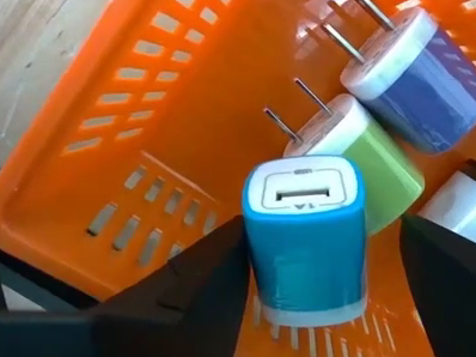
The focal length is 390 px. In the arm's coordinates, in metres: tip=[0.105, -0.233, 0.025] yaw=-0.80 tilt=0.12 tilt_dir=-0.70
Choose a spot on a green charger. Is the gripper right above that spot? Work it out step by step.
Green charger: pixel (368, 157)
Spot straight below the gripper: (329, 228)
Gap right in the image ~ 0.010 m
Gap up in the image ~ 0.021 m
Image right, in the arm's axes = (cos(yaw), sin(yaw)) = (cos(-0.80), sin(-0.80)) = (0.697, -0.717)
Image up, in the arm's axes = (-sin(yaw), cos(yaw)) = (0.717, 0.697)
Move = gap right * image right + gap up * image up = 0.010 * (0.697, -0.717) + 0.021 * (0.717, 0.697) = (0.022, 0.007) m
Target = tip + move = (0.105, -0.233) + (0.022, 0.007) = (0.127, -0.226) m
Distance to move = sqrt(0.022**2 + 0.007**2) = 0.023 m
Lined up (within 0.02 m)? 0.023 >= 0.02, so no
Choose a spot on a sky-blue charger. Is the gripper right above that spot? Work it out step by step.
Sky-blue charger: pixel (305, 235)
Spot straight below the gripper: (329, 228)
Gap right in the image ~ -0.010 m
Gap up in the image ~ 0.013 m
Image right, in the arm's axes = (cos(yaw), sin(yaw)) = (cos(-0.80), sin(-0.80)) = (0.697, -0.717)
Image up, in the arm's axes = (-sin(yaw), cos(yaw)) = (0.717, 0.697)
Move = gap right * image right + gap up * image up = -0.010 * (0.697, -0.717) + 0.013 * (0.717, 0.697) = (0.002, 0.016) m
Target = tip + move = (0.105, -0.233) + (0.002, 0.016) = (0.107, -0.217) m
Distance to move = sqrt(0.002**2 + 0.016**2) = 0.016 m
Lined up (within 0.02 m)? 0.016 < 0.02, so yes
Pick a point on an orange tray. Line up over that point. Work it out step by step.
Orange tray: pixel (147, 97)
Spot straight below the gripper: (329, 228)
Gap right in the image ~ -0.049 m
Gap up in the image ~ 0.035 m
Image right, in the arm's axes = (cos(yaw), sin(yaw)) = (cos(-0.80), sin(-0.80)) = (0.697, -0.717)
Image up, in the arm's axes = (-sin(yaw), cos(yaw)) = (0.717, 0.697)
Move = gap right * image right + gap up * image up = -0.049 * (0.697, -0.717) + 0.035 * (0.717, 0.697) = (-0.009, 0.060) m
Target = tip + move = (0.105, -0.233) + (-0.009, 0.060) = (0.096, -0.173) m
Distance to move = sqrt((-0.009)**2 + 0.060**2) = 0.061 m
Lined up already (within 0.02 m)? 0.061 >= 0.02, so no
